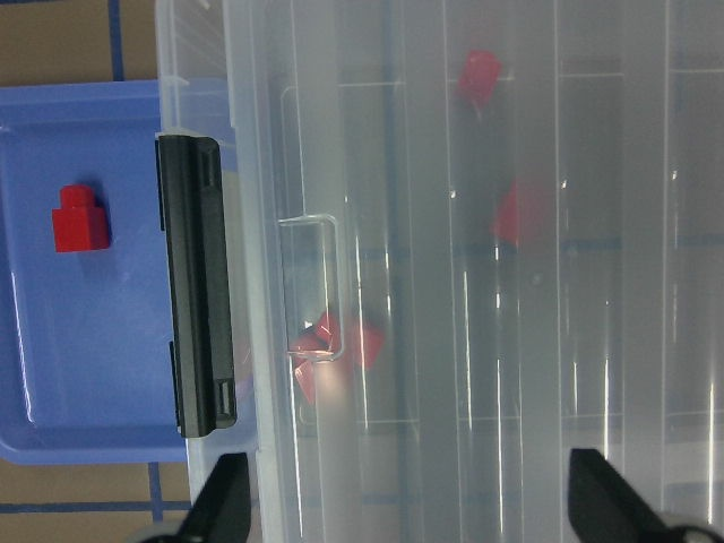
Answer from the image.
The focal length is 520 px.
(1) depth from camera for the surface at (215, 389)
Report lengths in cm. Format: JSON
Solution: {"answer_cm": 31.3}
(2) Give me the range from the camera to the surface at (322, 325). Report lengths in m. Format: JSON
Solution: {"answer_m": 0.472}
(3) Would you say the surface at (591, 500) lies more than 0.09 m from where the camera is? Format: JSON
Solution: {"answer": true}
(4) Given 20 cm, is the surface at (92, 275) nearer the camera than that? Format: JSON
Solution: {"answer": false}
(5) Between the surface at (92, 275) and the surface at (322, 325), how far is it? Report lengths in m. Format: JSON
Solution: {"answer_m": 0.217}
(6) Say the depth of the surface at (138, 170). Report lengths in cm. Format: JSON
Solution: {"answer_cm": 46.8}
